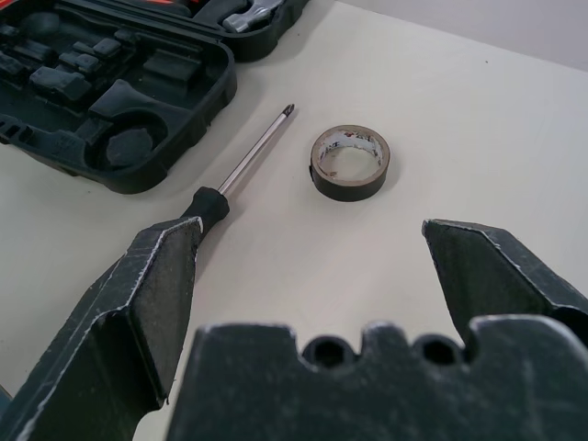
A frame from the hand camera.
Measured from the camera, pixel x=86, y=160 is 25.0 centimeters away.
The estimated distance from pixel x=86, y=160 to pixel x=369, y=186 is 19.2 centimeters.
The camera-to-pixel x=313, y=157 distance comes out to 24.4 centimeters.
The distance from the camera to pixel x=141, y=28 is 31.4 centimeters.
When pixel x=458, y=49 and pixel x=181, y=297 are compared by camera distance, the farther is pixel x=458, y=49.
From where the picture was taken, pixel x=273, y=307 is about 21.0 centimeters away.
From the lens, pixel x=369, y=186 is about 23.2 centimeters away.
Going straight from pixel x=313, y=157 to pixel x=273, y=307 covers 10.0 centimeters.
